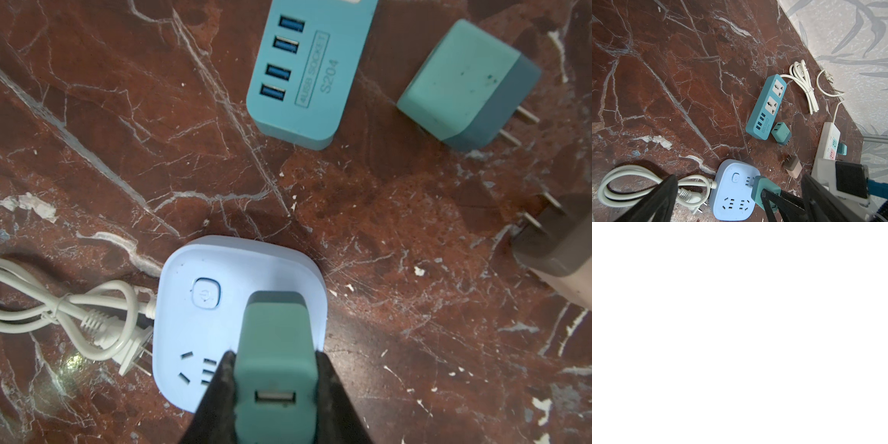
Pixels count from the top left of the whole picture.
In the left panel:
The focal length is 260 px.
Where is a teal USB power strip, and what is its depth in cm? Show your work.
Location: (311, 63)
Edges: (261, 40), (356, 69)
Apparent size = √((356 − 261)² + (69 − 40)²) = 99 px
Real size ≈ 4.9 cm
Depth = focal length × real size / apparent size = 260 × 4.9 / 99 = 12.9 cm
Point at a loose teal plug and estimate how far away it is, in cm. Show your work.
Location: (466, 88)
Edges: (427, 57), (509, 118)
Apparent size = √((509 − 427)² + (118 − 57)²) = 102 px
Real size ≈ 4.7 cm
Depth = focal length × real size / apparent size = 260 × 4.7 / 102 = 12.0 cm
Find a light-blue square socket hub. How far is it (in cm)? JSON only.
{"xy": [200, 334], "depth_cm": 15.0}
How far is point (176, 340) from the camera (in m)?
0.153
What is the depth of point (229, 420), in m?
0.070
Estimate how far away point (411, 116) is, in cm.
14.6
